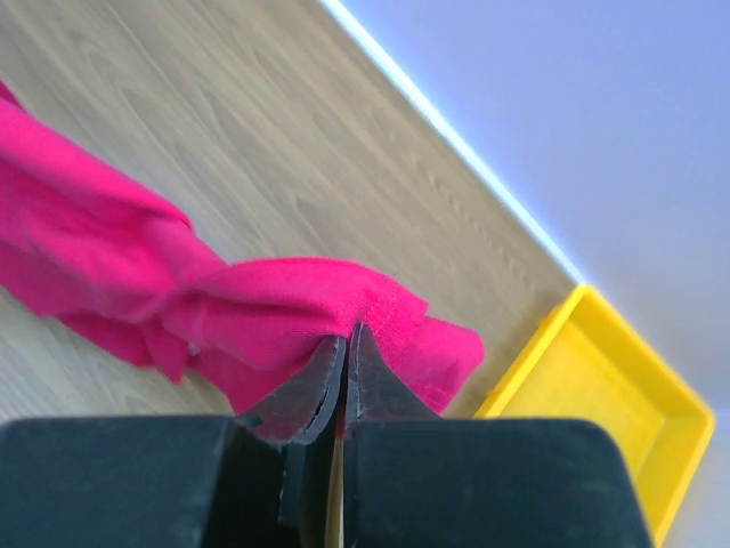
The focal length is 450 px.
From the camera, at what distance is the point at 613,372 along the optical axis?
23.79 inches

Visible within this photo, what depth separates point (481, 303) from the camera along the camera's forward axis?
1.910 ft

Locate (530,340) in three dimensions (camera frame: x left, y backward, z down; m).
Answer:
(-0.210, -0.577, 0.081)

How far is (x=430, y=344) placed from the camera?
18.1 cm

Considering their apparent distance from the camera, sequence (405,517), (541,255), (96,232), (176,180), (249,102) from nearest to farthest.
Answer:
(405,517)
(96,232)
(176,180)
(249,102)
(541,255)

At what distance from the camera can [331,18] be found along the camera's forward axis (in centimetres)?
64.8

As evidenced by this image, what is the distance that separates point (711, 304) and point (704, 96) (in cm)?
25.2

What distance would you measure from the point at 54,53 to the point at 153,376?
0.394 m

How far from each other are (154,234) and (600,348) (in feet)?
1.870

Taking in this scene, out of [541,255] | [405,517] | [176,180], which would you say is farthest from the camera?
[541,255]

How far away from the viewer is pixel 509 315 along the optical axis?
589 millimetres

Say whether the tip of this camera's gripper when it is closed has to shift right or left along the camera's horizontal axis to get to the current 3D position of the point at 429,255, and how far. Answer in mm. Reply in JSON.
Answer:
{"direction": "right", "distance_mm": 85}

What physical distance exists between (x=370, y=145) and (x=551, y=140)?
0.229 metres

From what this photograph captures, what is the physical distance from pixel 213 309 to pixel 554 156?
0.500 metres

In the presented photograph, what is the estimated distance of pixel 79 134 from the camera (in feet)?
1.640

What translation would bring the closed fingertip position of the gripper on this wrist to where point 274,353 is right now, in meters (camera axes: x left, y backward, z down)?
(0.029, -0.016, 0.009)

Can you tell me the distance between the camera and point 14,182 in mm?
264

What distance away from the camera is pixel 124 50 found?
0.543 m

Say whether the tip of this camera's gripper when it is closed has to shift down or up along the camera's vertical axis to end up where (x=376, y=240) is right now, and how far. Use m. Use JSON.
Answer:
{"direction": "up", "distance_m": 0.065}

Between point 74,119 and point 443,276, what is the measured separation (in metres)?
0.468

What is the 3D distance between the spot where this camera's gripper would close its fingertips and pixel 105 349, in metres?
0.393

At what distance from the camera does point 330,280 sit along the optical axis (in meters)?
0.159

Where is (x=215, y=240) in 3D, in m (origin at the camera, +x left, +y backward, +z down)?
(0.172, -0.508, -0.042)

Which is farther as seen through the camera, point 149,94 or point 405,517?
point 149,94

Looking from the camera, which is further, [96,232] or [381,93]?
[381,93]

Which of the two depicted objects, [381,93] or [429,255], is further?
[381,93]

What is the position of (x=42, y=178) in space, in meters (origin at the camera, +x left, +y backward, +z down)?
(0.180, -0.247, -0.055)
